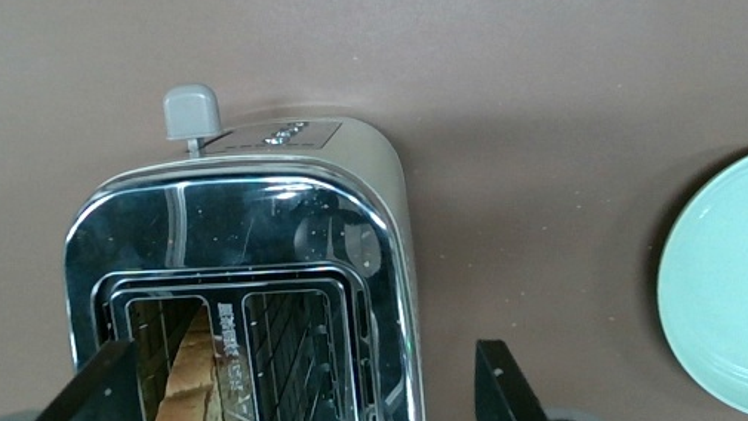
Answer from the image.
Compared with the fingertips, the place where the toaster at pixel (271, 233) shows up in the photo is higher.
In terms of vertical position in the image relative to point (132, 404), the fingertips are further up.
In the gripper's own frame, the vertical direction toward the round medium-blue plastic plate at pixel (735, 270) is down.
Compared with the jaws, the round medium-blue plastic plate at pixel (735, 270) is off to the right.
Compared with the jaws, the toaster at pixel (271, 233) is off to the left.
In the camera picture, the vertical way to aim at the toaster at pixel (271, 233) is up.
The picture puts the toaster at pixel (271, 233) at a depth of 23.3 centimeters.
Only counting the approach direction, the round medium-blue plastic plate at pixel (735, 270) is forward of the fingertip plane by 22.7 centimeters.
